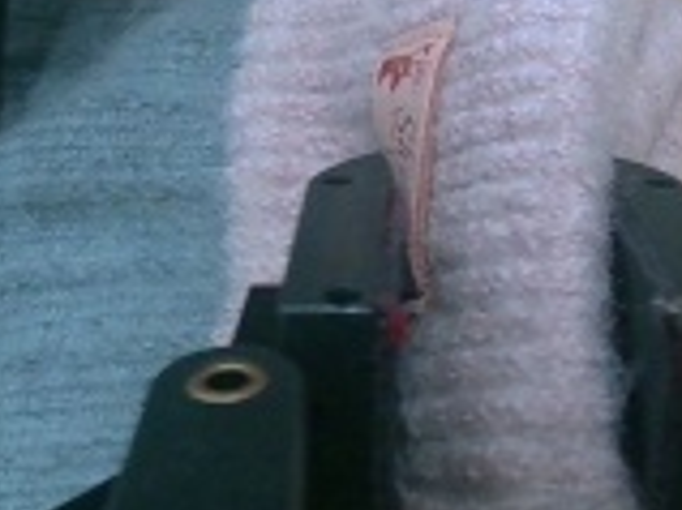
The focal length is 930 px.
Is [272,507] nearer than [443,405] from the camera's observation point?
Yes

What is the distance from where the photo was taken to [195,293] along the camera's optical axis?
12.3 centimetres

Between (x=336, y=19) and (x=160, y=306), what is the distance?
44 millimetres

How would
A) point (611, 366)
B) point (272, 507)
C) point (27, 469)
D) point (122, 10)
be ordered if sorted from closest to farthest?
1. point (272, 507)
2. point (611, 366)
3. point (27, 469)
4. point (122, 10)

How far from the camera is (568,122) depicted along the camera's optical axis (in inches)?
3.51

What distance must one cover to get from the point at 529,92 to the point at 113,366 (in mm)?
64

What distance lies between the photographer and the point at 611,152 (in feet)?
0.305

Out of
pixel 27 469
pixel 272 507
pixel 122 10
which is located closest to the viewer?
pixel 272 507

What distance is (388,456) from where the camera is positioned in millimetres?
80

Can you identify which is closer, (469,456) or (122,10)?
(469,456)

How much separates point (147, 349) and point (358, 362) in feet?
0.180

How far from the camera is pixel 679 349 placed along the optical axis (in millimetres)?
70

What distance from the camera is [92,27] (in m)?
0.153

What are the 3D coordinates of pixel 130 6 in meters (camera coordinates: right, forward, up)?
(-0.034, 0.152, 0.040)

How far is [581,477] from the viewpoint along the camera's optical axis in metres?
0.080

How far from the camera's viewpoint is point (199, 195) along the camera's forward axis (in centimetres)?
12.8

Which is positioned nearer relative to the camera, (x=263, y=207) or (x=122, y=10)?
(x=263, y=207)

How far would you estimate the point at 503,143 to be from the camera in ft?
0.297

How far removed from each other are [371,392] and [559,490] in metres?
0.020

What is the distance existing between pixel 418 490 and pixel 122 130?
0.073 metres

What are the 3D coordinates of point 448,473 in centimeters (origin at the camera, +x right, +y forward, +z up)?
(1.0, 8.4, -2.0)

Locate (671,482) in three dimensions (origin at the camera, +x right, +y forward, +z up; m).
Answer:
(0.027, 0.075, -0.018)

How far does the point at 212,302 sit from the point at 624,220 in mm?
57
